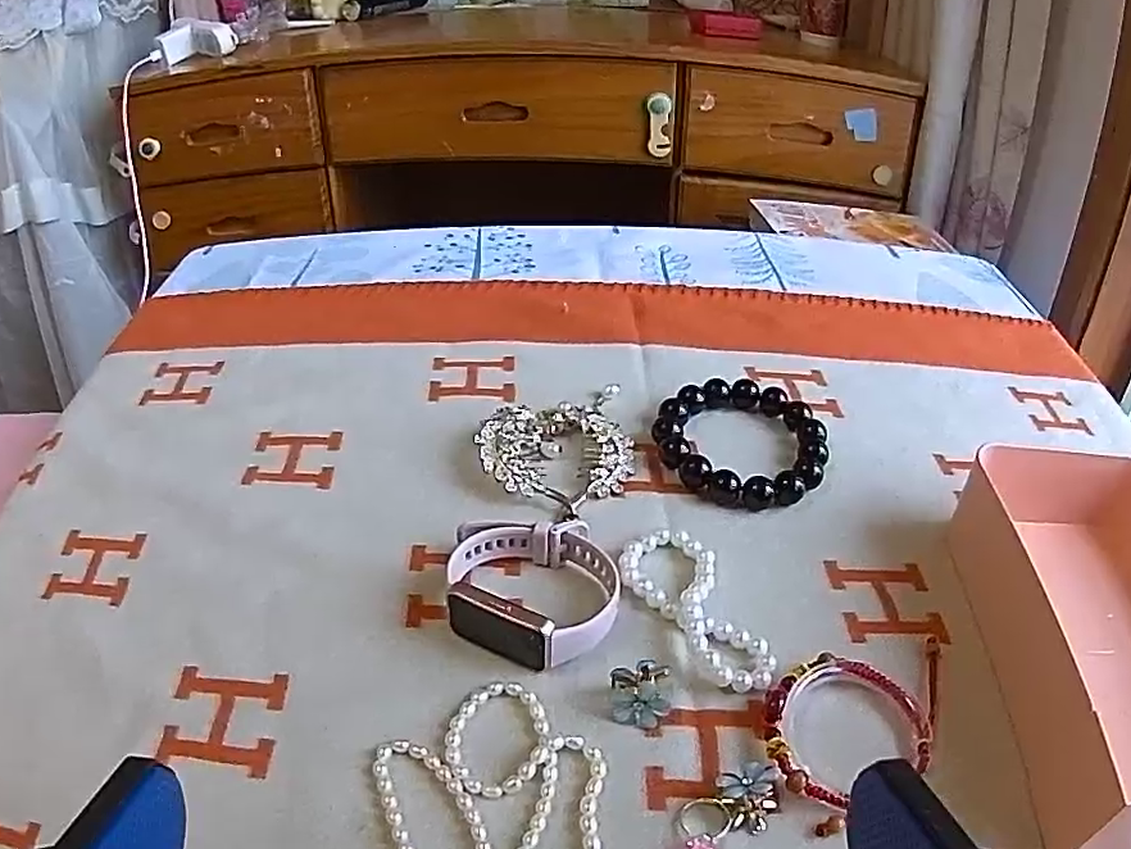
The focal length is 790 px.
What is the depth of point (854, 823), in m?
0.105
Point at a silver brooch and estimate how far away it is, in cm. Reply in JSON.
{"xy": [514, 445], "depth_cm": 37.4}
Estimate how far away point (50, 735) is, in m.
0.265
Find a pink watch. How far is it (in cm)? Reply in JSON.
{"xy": [486, 620], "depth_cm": 28.0}
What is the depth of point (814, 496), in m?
0.344
